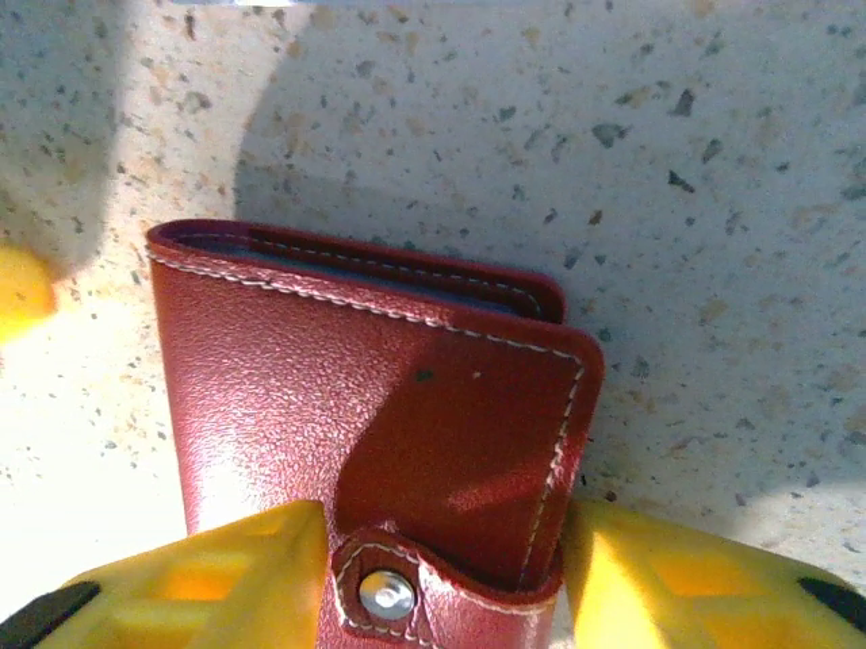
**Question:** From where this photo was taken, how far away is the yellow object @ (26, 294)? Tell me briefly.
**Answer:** In this image, the depth of the yellow object @ (26, 294) is roughly 11.4 cm.

